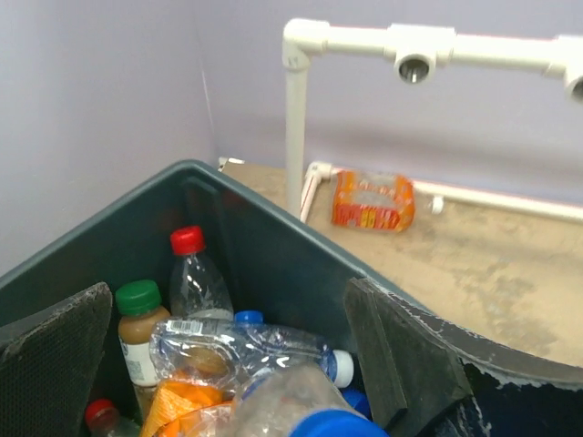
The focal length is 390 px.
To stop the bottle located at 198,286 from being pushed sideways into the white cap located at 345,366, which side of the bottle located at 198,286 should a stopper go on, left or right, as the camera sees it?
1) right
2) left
1) right
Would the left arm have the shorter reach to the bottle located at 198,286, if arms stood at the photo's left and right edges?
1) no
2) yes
2) yes
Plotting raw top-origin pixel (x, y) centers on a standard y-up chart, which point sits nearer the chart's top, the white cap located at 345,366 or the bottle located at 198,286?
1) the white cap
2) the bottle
1) the white cap
